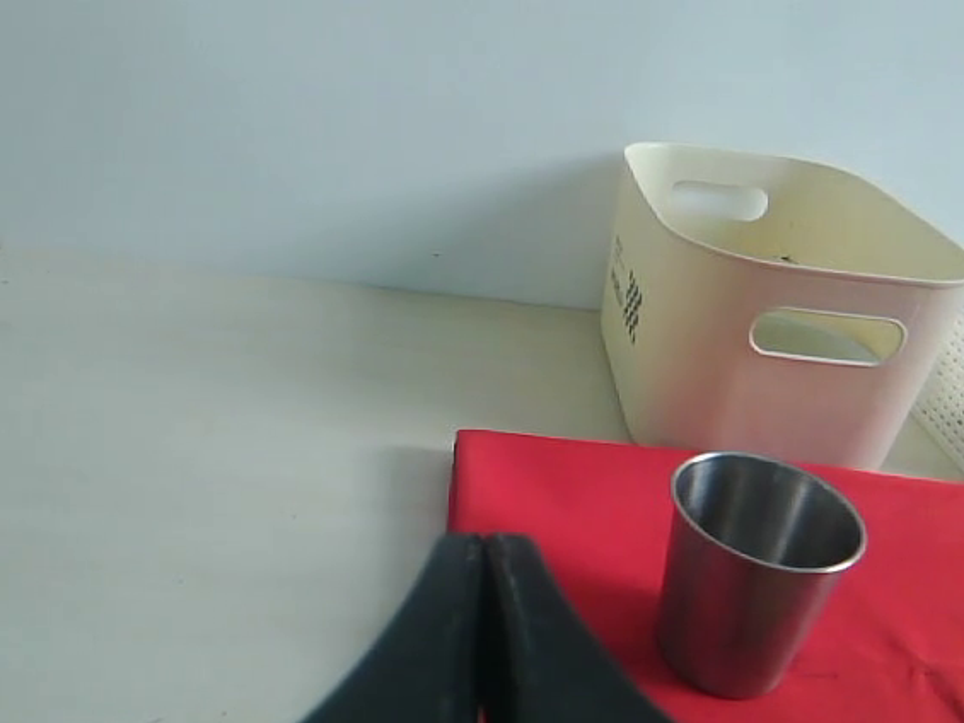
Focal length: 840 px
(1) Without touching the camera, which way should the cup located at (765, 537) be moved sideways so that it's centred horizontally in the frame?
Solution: Left.
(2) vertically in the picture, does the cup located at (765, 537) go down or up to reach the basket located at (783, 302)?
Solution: Up.
